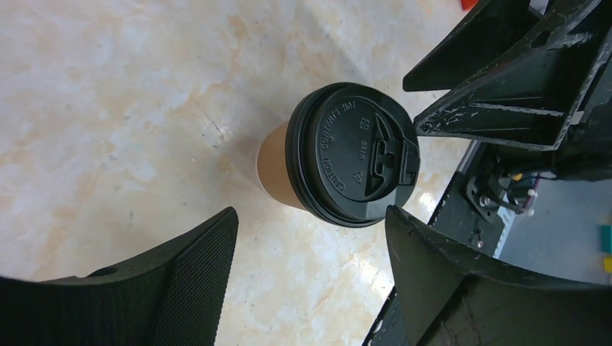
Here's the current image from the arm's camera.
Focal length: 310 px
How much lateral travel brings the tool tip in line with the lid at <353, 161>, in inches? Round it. Right 1 in.
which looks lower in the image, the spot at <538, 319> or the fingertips The spot at <538, 319>.
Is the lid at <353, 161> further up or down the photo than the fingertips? Up.
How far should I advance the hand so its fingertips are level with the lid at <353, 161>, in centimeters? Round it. 4 cm.
